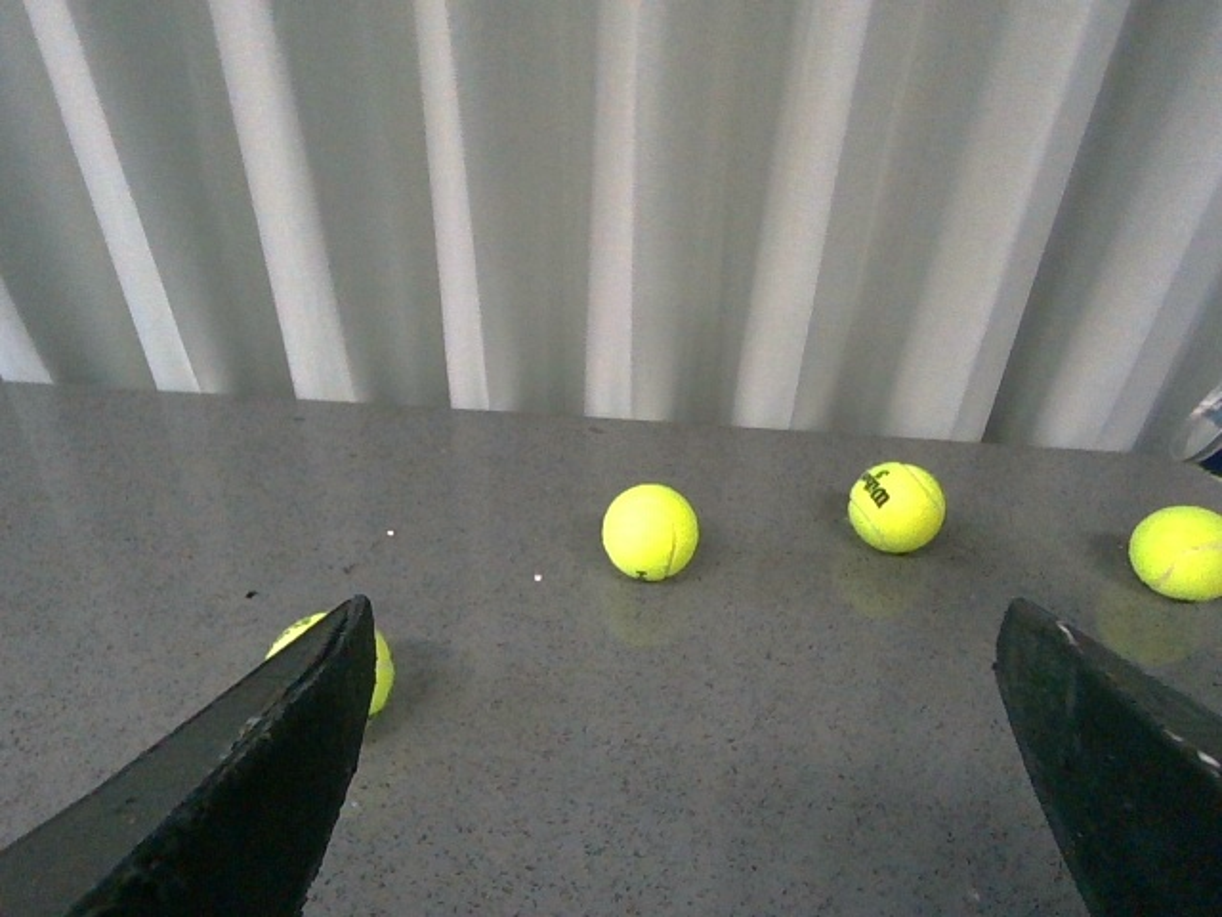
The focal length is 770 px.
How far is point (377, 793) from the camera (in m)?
0.388
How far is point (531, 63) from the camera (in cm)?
60.8
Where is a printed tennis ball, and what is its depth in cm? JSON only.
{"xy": [652, 530], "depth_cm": 51.4}
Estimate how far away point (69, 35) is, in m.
0.580
